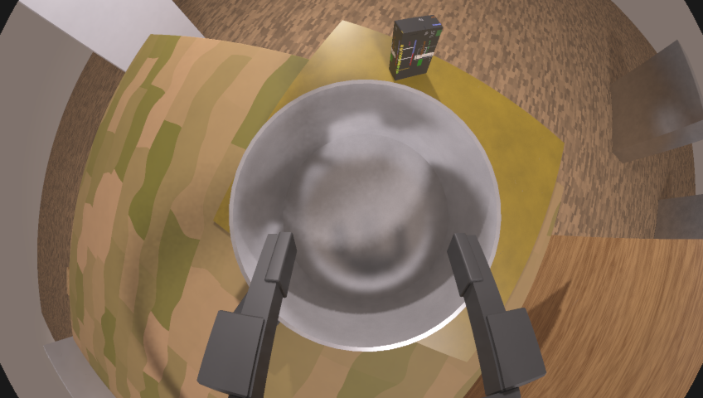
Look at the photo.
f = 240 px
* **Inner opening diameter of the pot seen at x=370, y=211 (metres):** 0.204
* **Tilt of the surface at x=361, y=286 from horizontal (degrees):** 0
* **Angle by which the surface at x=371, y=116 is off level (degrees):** 89
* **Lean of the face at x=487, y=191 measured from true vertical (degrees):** 0
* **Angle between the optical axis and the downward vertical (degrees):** 6
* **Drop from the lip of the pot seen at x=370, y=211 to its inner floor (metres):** 0.112
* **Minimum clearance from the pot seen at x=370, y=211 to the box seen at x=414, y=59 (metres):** 0.079
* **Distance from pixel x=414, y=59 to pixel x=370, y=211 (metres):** 0.193
